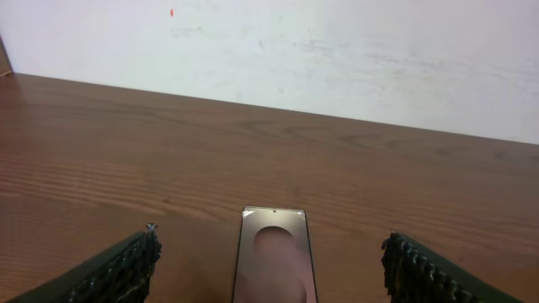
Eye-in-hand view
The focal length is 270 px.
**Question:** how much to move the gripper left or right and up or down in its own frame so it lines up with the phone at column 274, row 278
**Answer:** 3 millimeters to the right and 154 millimeters down

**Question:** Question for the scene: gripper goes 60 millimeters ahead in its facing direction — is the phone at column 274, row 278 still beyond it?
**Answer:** yes

